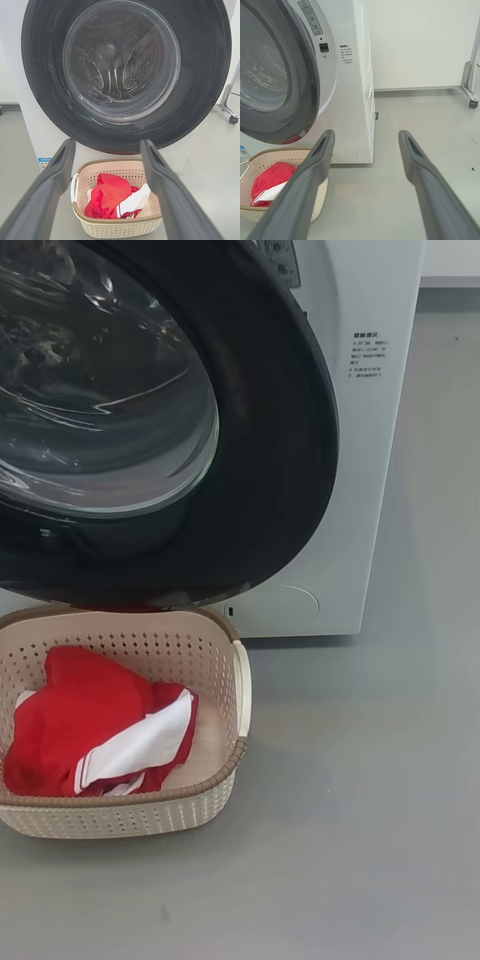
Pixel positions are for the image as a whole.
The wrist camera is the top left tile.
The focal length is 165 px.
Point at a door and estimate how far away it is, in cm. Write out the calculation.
Position in the image: (204, 66)
Opposite edges: (27, 77), (226, 77)
Size in the image = 226 - 27 = 199 px
Physical size: about 44.9 cm
Distance = focal length * physical size / size in the image = 165 * 44.9 / 199 = 37.2 cm
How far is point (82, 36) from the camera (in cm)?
40.8
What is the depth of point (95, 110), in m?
0.499
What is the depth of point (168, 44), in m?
0.392
